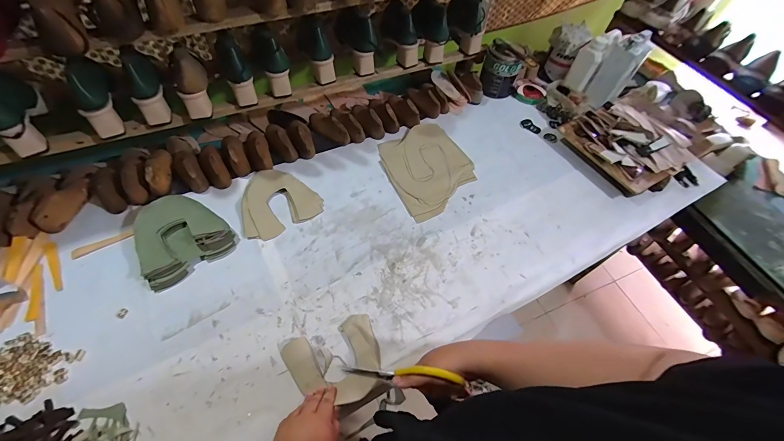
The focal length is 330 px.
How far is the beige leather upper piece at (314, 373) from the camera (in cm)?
56.9
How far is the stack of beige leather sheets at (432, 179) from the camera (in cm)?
84.7
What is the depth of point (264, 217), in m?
0.748
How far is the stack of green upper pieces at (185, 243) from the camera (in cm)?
68.2
